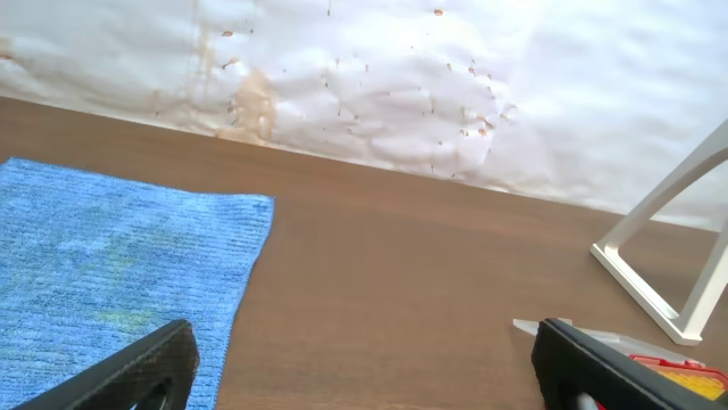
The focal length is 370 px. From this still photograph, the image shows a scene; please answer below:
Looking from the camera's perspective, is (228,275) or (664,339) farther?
(664,339)

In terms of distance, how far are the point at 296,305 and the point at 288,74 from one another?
37.3 cm

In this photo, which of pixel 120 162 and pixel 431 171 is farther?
pixel 431 171

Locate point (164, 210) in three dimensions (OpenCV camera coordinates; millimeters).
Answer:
(-208, 4, 398)

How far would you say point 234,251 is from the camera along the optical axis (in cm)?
36.7

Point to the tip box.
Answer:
[673,367]

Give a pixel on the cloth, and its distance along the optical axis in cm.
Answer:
(102, 262), 31.8 cm

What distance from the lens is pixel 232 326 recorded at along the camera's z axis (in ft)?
0.97

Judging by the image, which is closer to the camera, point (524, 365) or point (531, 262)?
point (524, 365)

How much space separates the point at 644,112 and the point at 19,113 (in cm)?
96.2

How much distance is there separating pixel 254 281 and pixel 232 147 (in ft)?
0.99

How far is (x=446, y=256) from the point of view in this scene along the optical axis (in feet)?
1.46

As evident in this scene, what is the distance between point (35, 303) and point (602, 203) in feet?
2.65

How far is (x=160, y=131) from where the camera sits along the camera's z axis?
0.57 metres

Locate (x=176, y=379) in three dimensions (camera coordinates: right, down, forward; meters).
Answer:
(-0.045, 0.043, 0.091)

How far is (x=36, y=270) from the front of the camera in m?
0.30

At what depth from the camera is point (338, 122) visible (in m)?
0.59

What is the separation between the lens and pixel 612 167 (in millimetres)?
648

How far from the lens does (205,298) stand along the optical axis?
30.8 centimetres
